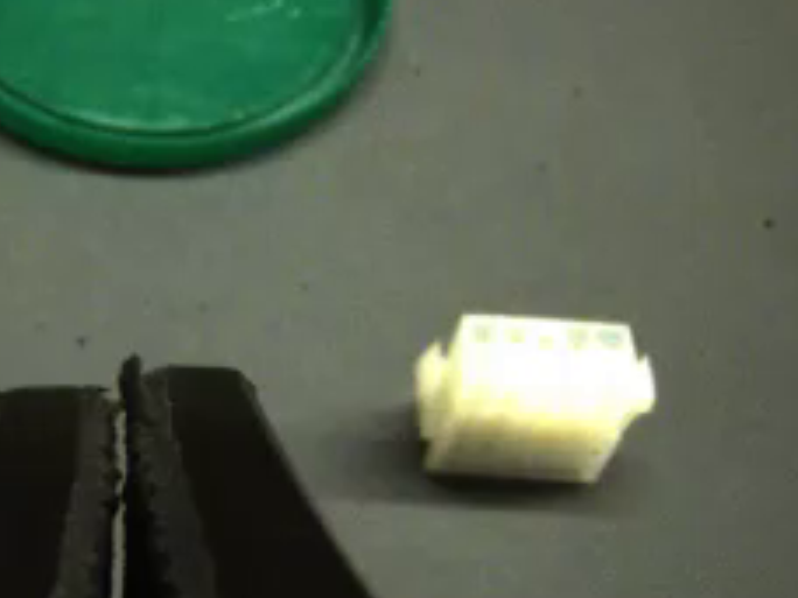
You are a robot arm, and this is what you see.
(1) I need the width of the white terminal at column 526, row 396. Tell me briefly.
Solution: Close to 23 mm.
(2) In the real world, how long is the white terminal at column 526, row 396? Tell me briefly.
Solution: 33 mm or so.
(3) What depth does the camera see the white terminal at column 526, row 396 at? Tell me briefly.
Solution: 296 mm or so.
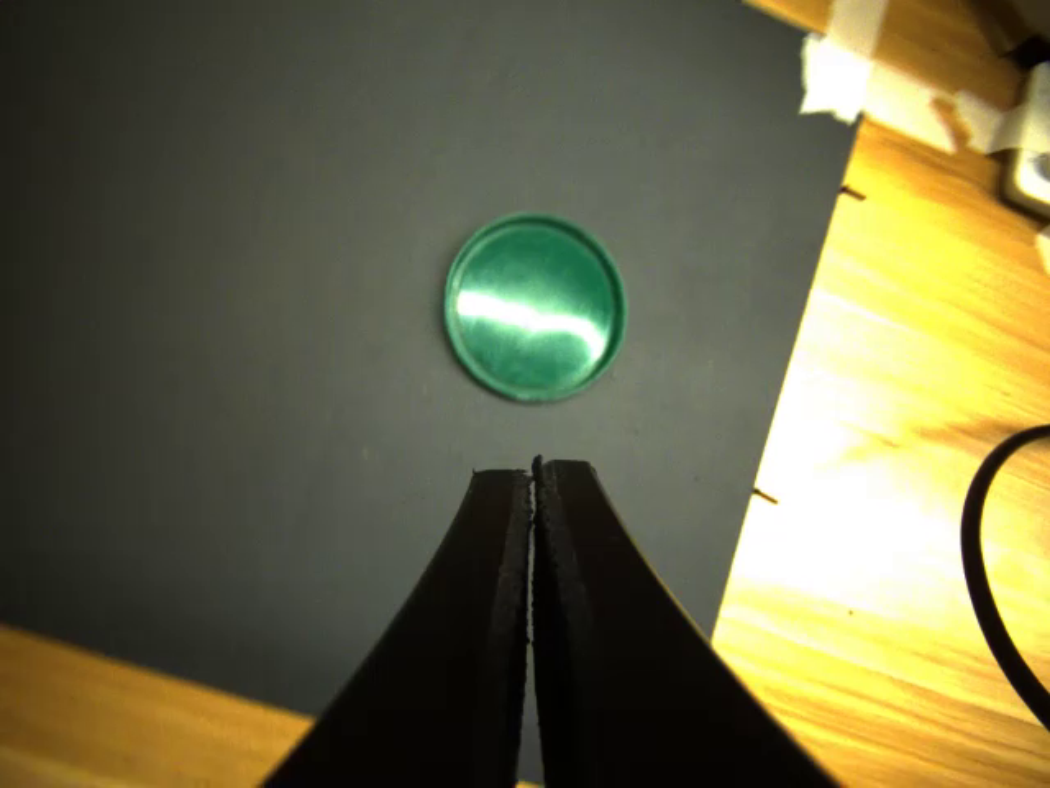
(4) I need the width of the green lid at column 534, row 291. Tell me briefly.
Solution: Close to 72 mm.
(5) What depth does the camera see the green lid at column 534, row 291 at? Tell me briefly.
Solution: 392 mm or so.
